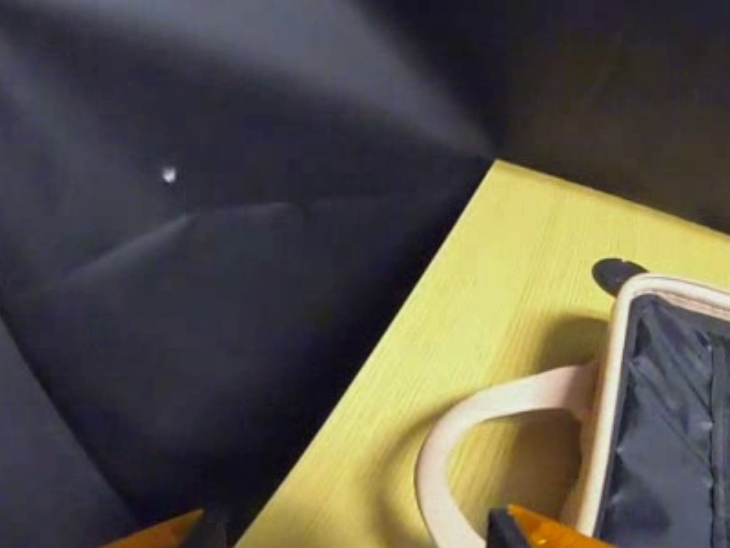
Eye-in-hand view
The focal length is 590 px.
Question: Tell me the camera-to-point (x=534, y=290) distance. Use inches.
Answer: 16.0 inches from the camera.

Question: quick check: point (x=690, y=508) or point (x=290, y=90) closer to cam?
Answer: That would be point (x=690, y=508).

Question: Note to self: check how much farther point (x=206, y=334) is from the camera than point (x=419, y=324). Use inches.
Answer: About 5.6 inches.

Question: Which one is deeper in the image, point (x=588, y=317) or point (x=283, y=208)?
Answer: Point (x=283, y=208) is further.

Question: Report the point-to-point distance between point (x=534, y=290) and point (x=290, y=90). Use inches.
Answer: Estimated: 10.2 inches.

